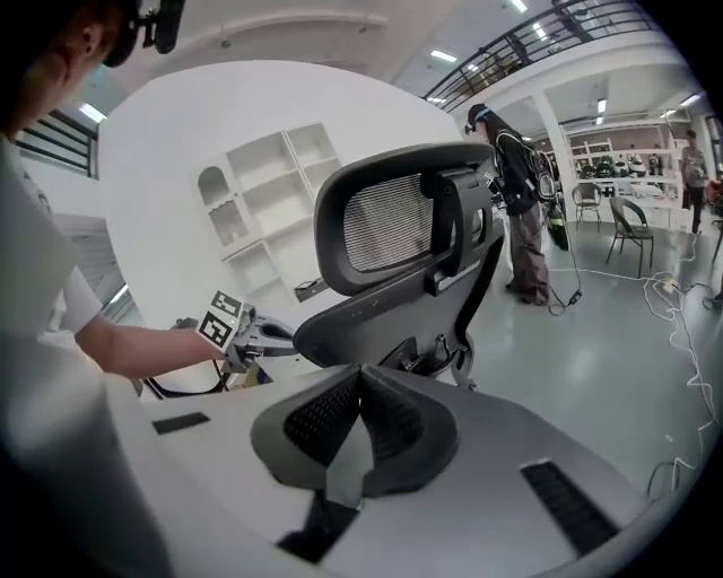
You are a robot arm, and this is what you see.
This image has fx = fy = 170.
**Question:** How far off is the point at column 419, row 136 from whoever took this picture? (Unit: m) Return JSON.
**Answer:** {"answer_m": 1.405}

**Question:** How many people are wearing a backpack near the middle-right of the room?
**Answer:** There is one person wearing a backpack there.

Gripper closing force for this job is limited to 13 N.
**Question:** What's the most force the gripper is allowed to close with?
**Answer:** 13 N.

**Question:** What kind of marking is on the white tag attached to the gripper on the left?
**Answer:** It has a black-and-white, blocky square pattern, like a printed marker code.

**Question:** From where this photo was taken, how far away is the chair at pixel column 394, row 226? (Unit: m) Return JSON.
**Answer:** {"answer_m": 0.206}

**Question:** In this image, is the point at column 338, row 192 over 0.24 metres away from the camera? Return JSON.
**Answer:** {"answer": false}

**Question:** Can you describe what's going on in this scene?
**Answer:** A wide fisheye view shows a bright indoor space with an office chair right in front of the camera and a person on the left holding a gripper near it. Behind the chair are white wall shelves, and another person wearing headgear and a backpack stands on the right. Farther back there are more chairs, another person and an upper level with a railing.

